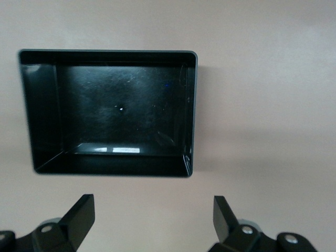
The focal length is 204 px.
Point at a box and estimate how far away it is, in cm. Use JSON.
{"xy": [44, 115], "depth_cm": 43.5}
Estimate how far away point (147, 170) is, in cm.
43.0
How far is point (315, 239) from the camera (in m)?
0.547
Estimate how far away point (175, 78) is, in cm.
46.1
